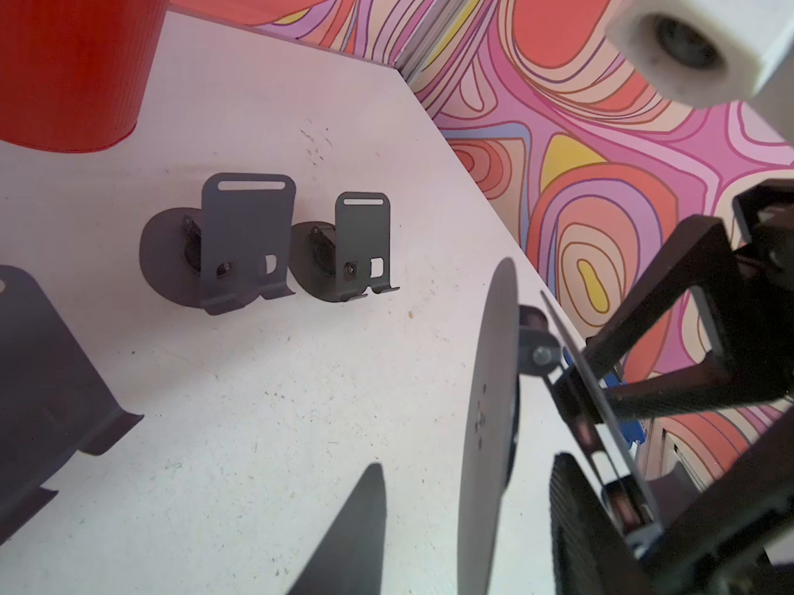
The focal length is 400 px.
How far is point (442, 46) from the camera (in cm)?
73.9
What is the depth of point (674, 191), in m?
0.589
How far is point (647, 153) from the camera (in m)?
0.598
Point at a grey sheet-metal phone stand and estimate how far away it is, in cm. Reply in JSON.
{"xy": [214, 273], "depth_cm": 25.2}
